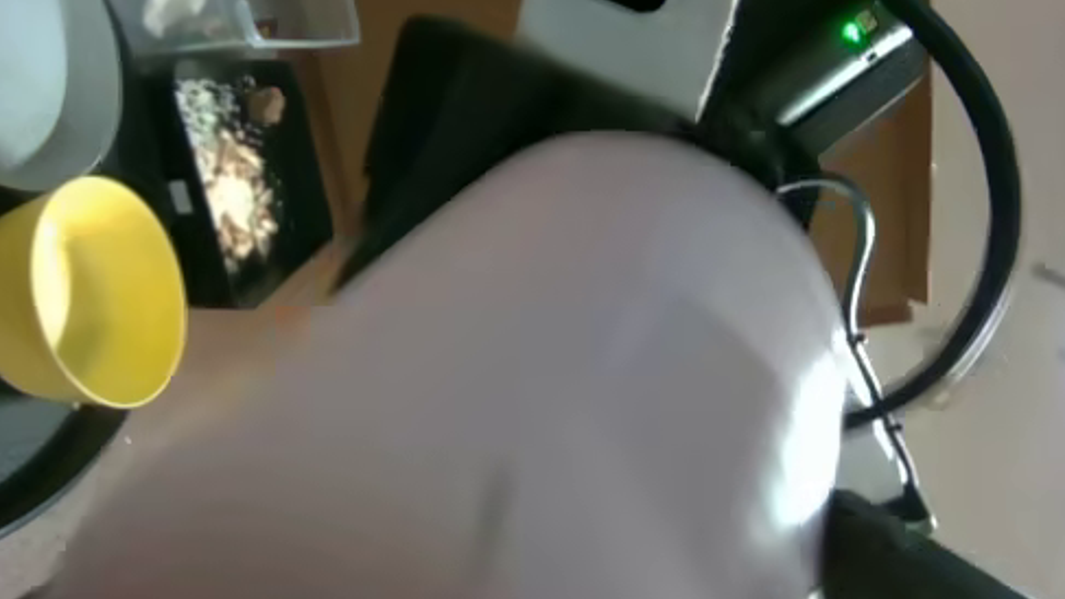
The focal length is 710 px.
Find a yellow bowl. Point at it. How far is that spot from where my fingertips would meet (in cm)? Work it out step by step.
Where the fingertips would meet: pixel (515, 533), depth ≈ 9.5 cm
Yellow bowl: pixel (71, 283), depth ≈ 39.5 cm
Forward = object depth − fingertip depth = 39.5 − 9.5 = 30.0 cm
Right of the fingertips ≈ -25.3 cm
Down from the fingertips ≈ -3.3 cm
Distance = √(forward² + right² + down²) = √(30.0² + (-25.3)² + (-3.3)²) = 39.4 cm
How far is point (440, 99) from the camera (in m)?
0.161
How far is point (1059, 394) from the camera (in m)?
2.709
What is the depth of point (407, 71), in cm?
16.6
